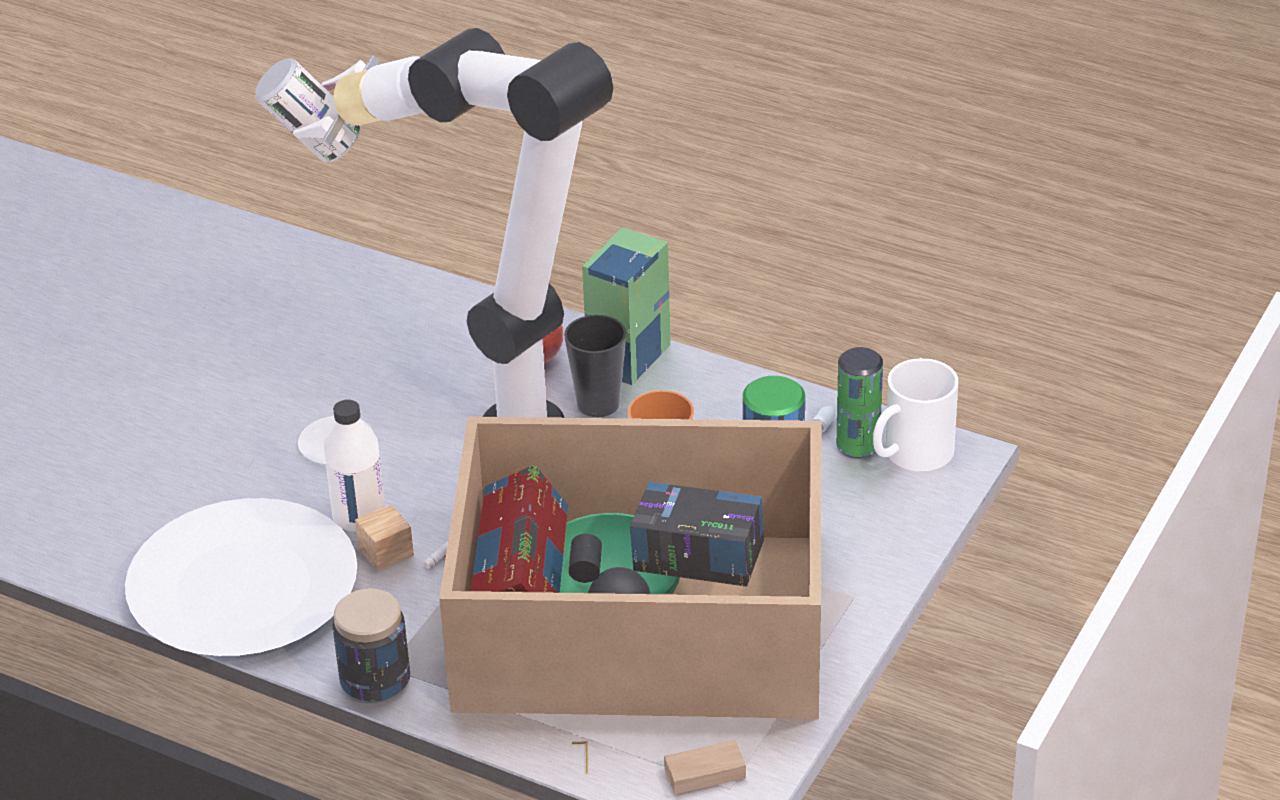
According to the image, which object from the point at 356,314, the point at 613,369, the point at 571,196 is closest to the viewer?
the point at 613,369

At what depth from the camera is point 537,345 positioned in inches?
128.17

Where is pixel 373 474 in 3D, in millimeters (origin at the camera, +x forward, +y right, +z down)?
(3191, -307, 86)

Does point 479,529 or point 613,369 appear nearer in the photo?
point 479,529

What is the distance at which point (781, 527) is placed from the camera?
3.210m

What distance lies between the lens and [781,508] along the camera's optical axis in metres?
3.192

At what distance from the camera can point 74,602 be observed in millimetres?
3171

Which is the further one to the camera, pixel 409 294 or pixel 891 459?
pixel 409 294

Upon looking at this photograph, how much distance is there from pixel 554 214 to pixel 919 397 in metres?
0.540

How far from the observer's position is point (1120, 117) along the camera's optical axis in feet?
17.272

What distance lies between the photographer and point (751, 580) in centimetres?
316.6

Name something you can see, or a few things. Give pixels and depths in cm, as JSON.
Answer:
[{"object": "box", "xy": [697, 533], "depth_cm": 297.2}, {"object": "cup", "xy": [596, 362], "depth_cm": 333.7}]

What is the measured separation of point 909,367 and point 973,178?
1.873 meters

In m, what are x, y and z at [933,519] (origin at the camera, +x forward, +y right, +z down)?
(3.243, 0.343, 0.140)

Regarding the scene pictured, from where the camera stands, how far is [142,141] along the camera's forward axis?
528.8 centimetres

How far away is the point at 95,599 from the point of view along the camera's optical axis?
3174mm

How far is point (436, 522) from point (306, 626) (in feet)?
0.764

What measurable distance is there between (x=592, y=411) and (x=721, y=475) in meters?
0.287
